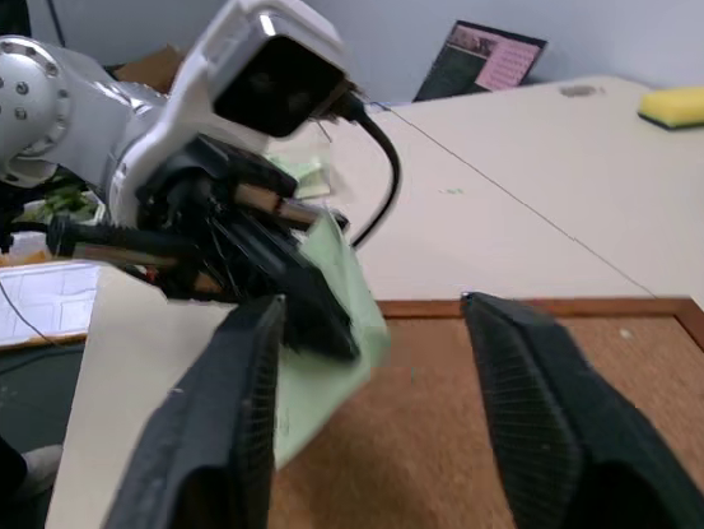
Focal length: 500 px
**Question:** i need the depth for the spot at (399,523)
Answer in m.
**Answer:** 0.211 meters

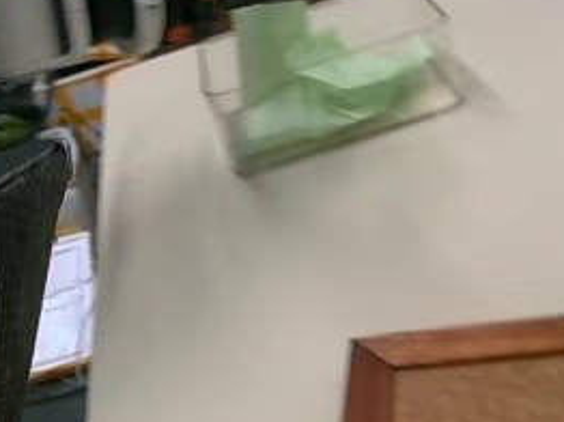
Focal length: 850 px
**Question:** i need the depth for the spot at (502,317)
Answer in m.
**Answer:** 0.347 meters

